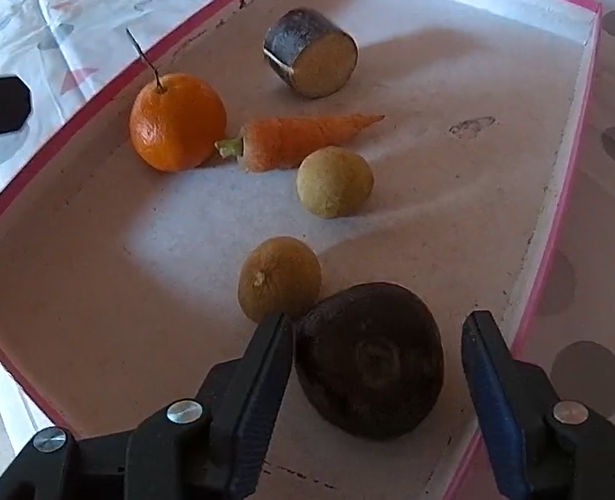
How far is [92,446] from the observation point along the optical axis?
0.08m

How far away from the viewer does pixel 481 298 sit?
0.15 meters

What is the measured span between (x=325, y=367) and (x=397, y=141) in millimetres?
108

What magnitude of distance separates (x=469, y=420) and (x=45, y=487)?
11.5 centimetres

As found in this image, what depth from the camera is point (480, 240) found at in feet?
0.53

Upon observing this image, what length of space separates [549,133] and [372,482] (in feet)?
0.53

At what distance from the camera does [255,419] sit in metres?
0.09

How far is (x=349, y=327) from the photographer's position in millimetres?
123

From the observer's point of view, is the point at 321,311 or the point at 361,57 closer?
the point at 321,311

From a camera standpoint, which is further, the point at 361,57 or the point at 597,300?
the point at 361,57

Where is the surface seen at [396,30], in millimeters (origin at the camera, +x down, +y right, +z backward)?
(-119, 46, -232)

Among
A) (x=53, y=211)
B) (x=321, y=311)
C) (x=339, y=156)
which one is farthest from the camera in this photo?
(x=53, y=211)

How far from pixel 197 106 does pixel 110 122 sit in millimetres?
53

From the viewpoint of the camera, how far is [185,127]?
0.17 meters

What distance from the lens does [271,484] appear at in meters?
0.13

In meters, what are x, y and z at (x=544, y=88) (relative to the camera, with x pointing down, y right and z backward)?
(-0.079, 0.116, -0.201)

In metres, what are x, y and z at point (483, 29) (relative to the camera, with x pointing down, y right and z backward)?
(-0.123, 0.097, -0.229)

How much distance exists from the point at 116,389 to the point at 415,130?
15.7 centimetres

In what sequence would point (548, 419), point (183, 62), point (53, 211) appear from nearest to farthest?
point (548, 419)
point (53, 211)
point (183, 62)

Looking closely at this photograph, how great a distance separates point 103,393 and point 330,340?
8.5 cm

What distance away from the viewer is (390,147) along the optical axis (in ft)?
0.62

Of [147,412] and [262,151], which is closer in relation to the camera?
[147,412]

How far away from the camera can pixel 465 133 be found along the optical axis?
0.624 feet
